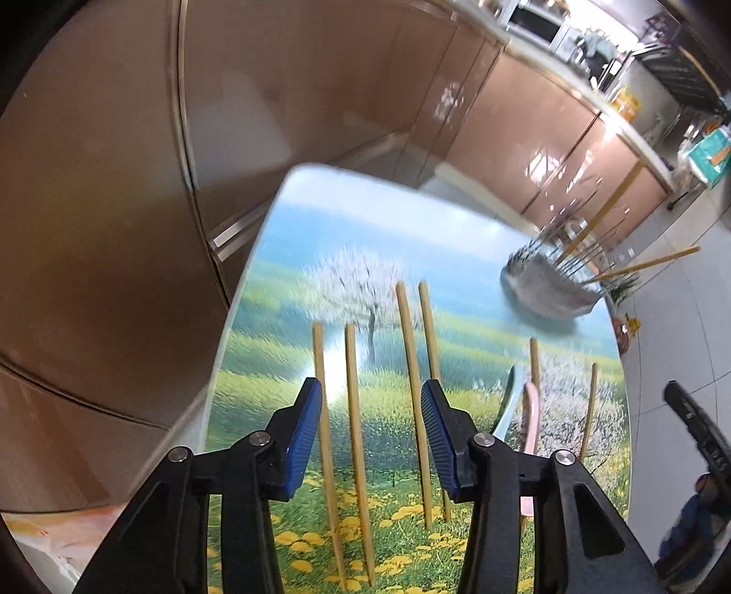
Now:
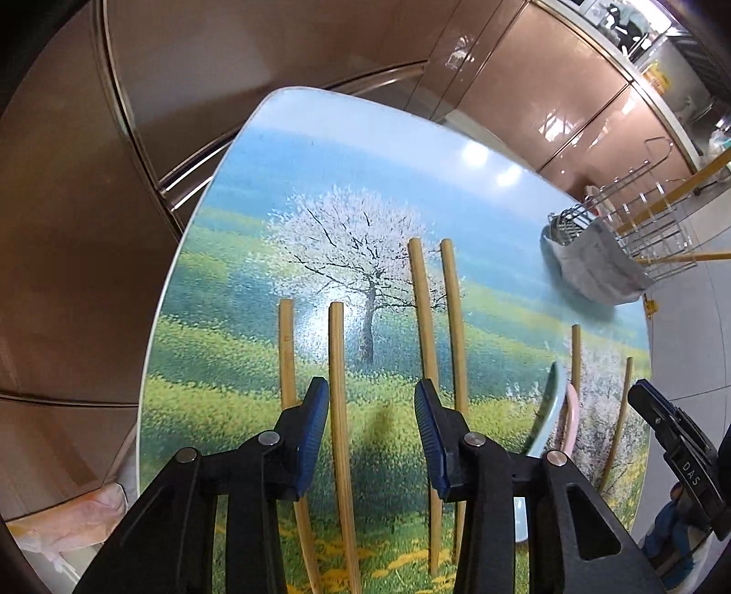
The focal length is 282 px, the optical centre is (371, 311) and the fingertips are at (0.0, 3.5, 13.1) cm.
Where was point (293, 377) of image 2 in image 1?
[323, 370]
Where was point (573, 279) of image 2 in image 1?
[527, 303]
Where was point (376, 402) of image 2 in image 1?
[377, 387]
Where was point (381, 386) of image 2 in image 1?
[380, 377]
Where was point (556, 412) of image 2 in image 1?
[515, 403]
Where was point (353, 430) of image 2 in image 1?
[363, 406]
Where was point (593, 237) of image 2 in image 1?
[536, 269]
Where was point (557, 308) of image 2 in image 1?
[515, 326]
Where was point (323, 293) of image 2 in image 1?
[341, 318]
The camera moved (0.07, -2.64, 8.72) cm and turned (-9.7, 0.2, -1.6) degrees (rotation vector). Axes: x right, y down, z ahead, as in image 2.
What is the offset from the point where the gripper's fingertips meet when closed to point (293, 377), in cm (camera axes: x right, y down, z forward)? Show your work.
In image 1: (323, 370)
Lens distortion: small
With the camera's turn undone = (323, 370) rotated by (9.7, -0.2, 1.6) degrees = (322, 320)
Disparity in y = 320 − 377 = -57 px
Pixels from centre = 320 − 311 = 9 px
Depth = (focal length × move down − pixels from centre × move ahead) ÷ disparity = (282 × (-2.64) − 9 × 8.72) ÷ (-57) = (-744.48 − 78.48) ÷ (-57) = -822.96 ÷ (-57) = 14.4 cm
Right of the camera ≈ -4.1 cm
Down from the camera ≈ 3.5 cm
From the fingertips = (right, down, depth) − fingertips = (-4.1, 3.5, 14.4) − (0.0, 3.5, 13.1) = (-4.1, 0.0, 1.3) cm
If I closed now, would that point be between the fingertips? maybe
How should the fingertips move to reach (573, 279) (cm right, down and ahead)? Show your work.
In image 1: (527, 303)
Lens distortion: too large to triangulate
Depth ≈ 21.6 cm
Right of the camera ≈ 19.1 cm
Down from the camera ≈ -3.0 cm
From the fingertips = (right, down, depth) − fingertips = (19.1, -3.0, 21.6) − (0.0, 3.5, 13.1) = (19.1, -6.5, 8.5) cm
If I closed now, would that point be between the fingertips? no
